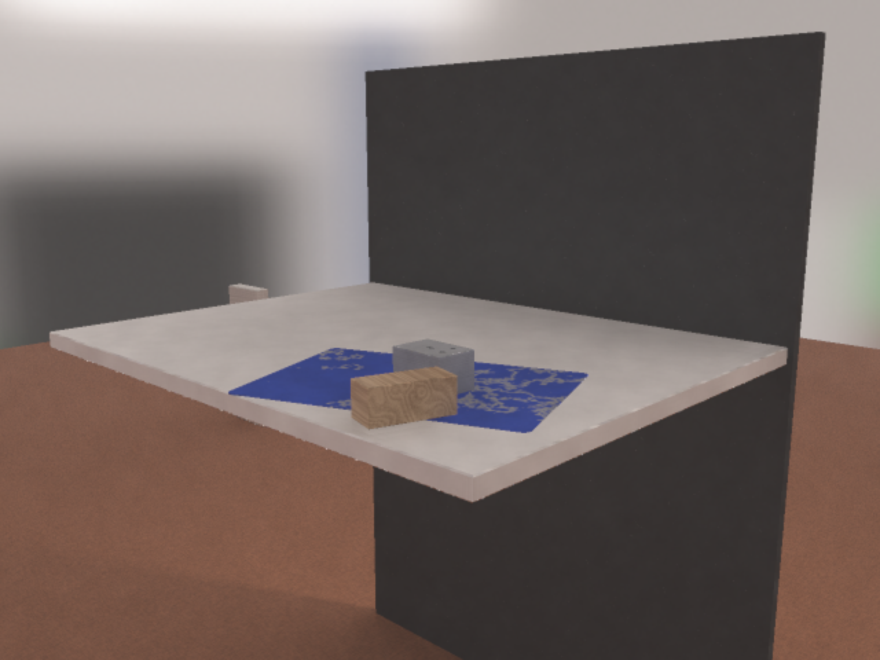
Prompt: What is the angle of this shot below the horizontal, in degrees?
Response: 12°.

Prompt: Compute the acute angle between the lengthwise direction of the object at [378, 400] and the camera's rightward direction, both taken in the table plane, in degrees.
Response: 29°.

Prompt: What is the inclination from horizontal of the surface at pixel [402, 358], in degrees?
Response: 90°.

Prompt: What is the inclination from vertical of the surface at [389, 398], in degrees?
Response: 0°.

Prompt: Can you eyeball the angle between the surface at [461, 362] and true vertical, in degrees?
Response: 0°.

